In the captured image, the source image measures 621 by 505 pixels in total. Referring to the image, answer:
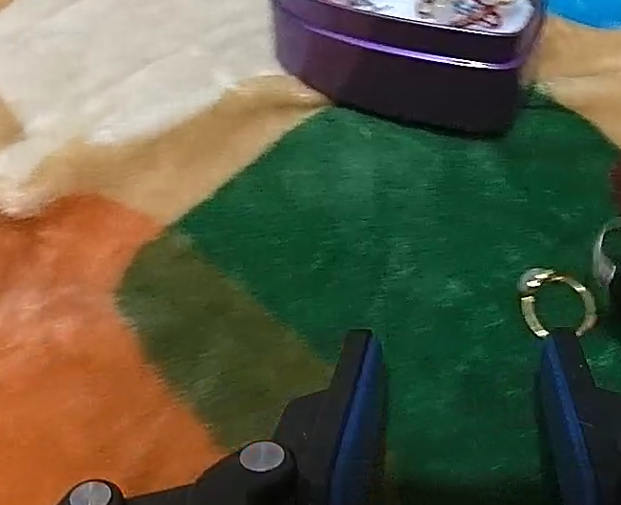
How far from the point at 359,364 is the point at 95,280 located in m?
0.084

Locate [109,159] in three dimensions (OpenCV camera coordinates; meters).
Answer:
(-0.065, -0.027, 0.177)

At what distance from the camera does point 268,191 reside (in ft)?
0.560

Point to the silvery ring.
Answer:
(599,242)

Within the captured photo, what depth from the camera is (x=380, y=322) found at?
14.3 centimetres

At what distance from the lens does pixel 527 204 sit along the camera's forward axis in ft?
0.525

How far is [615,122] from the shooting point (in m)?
0.171

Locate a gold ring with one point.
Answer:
[527,304]

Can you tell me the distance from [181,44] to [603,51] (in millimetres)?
165

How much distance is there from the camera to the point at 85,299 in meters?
0.145

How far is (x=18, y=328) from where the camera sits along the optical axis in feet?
0.421

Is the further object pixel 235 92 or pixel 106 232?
pixel 235 92

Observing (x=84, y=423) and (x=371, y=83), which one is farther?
(x=371, y=83)

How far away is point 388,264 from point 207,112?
0.079m

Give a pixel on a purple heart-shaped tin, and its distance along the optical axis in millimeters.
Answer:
(406, 53), 161 millimeters

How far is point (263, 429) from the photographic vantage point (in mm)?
124

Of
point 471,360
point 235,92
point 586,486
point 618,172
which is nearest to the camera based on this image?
point 586,486

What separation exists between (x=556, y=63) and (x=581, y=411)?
153mm

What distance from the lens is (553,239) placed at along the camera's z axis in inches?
6.01

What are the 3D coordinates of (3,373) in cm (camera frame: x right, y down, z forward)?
(-6.9, 2.7, 11.5)
